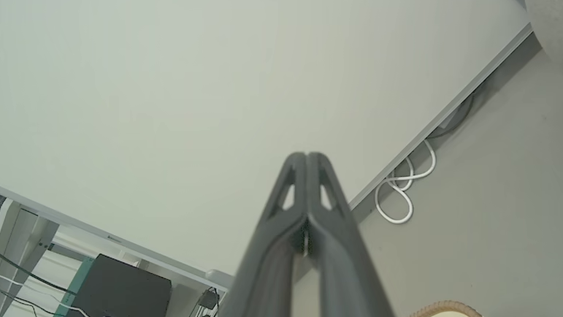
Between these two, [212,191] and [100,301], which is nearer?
[212,191]

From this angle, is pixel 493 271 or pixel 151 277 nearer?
pixel 493 271

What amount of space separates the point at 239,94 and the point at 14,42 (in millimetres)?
402

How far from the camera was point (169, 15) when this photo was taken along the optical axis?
62.0cm

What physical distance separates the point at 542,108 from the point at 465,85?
14.5 centimetres

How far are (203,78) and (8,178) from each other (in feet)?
1.673

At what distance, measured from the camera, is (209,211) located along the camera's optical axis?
2.864ft

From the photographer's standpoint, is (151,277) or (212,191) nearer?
(212,191)

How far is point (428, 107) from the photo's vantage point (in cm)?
71.8

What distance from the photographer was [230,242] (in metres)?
0.935

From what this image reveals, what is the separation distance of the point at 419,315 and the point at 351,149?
390mm

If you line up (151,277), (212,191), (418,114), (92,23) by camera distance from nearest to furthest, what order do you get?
(92,23) → (418,114) → (212,191) → (151,277)

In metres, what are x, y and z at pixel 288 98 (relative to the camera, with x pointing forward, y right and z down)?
(0.707, 0.013, -0.120)

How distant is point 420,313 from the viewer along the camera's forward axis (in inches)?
17.88

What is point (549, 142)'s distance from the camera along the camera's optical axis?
1.855 ft

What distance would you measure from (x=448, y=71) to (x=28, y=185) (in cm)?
93.4

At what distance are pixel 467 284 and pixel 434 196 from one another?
0.204 m

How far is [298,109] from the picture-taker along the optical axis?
0.722 m

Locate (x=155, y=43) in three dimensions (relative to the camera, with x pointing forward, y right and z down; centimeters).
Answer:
(64.7, -22.5, -20.6)

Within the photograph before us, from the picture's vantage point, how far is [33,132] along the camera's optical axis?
2.463ft

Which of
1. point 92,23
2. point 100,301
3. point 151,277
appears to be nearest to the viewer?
point 92,23

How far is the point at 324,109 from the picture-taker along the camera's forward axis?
2.362 ft

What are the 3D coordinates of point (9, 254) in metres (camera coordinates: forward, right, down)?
(1.165, -0.850, 0.299)
